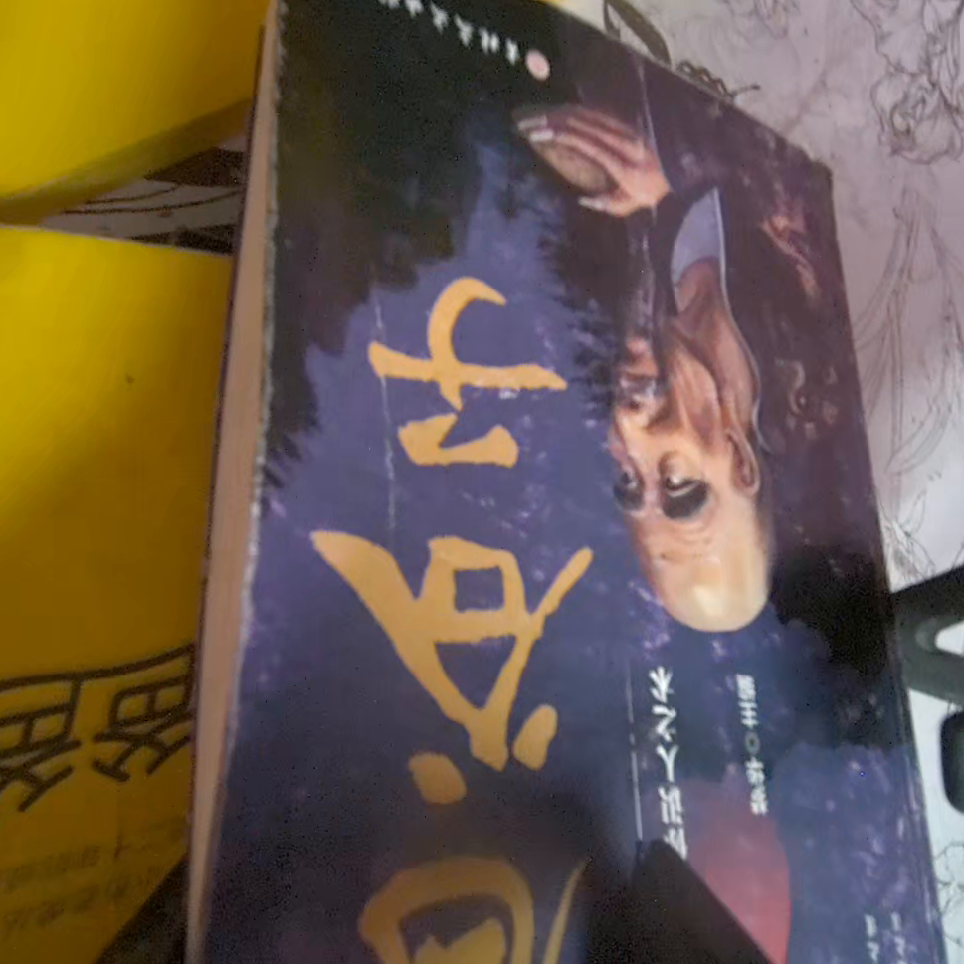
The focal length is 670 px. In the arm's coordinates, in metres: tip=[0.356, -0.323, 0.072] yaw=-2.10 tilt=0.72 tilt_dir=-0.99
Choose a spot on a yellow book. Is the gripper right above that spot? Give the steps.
Yellow book: pixel (31, 587)
Going straight down, the gripper lands at: (424, 884)
Gap right in the image: about -0.051 m
Gap up in the image: about 0.038 m
Image right, in the arm's axes = (cos(yaw), sin(yaw)) = (cos(-2.10), sin(-2.10)) = (-0.505, -0.863)
Image up, in the arm's axes = (-sin(yaw), cos(yaw)) = (0.863, -0.505)
Move = gap right * image right + gap up * image up = -0.051 * (-0.505, -0.863) + 0.038 * (0.863, -0.505) = (0.059, 0.025) m
Goal = tip + move = (0.356, -0.323) + (0.059, 0.025) = (0.415, -0.298) m
Length of the move = sqrt(0.059^2 + 0.025^2) = 0.064 m
Lined up (within 0.02 m)? 0.064 >= 0.02, so no
